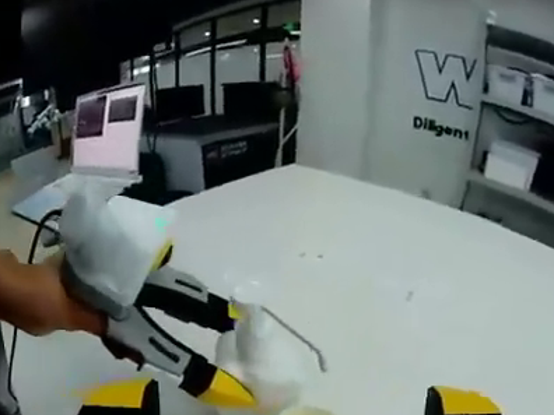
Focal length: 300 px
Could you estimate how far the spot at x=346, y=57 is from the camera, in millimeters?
2412 millimeters.
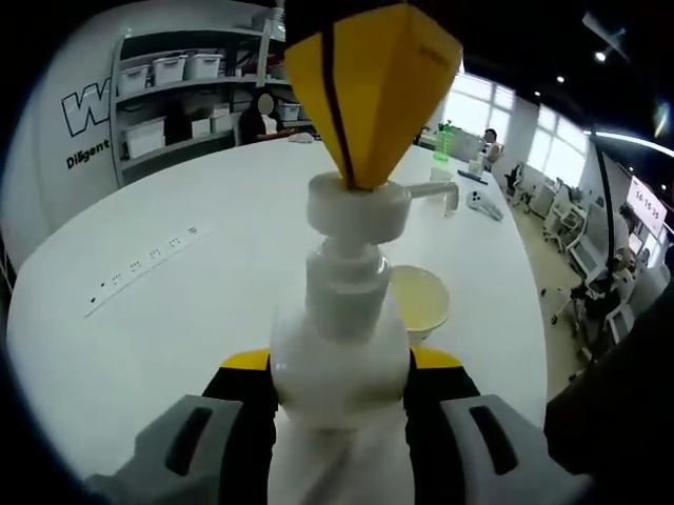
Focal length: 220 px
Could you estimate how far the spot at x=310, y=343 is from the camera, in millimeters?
81 millimeters.
